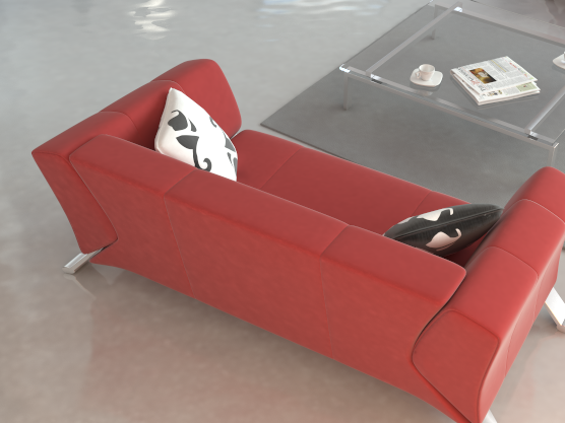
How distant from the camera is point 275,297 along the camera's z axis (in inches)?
121

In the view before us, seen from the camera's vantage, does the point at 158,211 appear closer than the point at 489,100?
Yes

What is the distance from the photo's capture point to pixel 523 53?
461 centimetres

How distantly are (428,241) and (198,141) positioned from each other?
100cm

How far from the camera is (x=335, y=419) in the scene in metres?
3.18

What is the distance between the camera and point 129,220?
3.24 meters

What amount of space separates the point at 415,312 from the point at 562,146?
2.13 meters

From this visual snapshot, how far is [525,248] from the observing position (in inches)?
111

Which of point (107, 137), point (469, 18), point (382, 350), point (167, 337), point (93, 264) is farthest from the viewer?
point (469, 18)

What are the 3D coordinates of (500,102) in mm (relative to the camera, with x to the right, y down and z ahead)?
(1042, -519, 4230)

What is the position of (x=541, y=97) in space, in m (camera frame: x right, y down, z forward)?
(1.25, -0.55, 4.26)

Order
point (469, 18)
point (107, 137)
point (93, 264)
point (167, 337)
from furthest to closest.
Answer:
point (469, 18) > point (93, 264) > point (167, 337) > point (107, 137)

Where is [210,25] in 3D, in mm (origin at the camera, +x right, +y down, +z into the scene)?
(-435, -1132, 5485)

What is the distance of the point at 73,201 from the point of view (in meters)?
3.37

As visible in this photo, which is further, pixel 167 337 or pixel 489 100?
pixel 489 100

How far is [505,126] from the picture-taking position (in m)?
4.07

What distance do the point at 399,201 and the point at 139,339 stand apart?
3.69 ft

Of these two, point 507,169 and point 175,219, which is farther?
point 507,169

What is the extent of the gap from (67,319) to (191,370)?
22.4 inches

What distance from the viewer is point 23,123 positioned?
4.67 meters

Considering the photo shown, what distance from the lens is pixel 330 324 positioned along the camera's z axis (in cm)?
300

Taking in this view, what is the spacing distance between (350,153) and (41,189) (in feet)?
4.78

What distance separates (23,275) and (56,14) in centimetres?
236
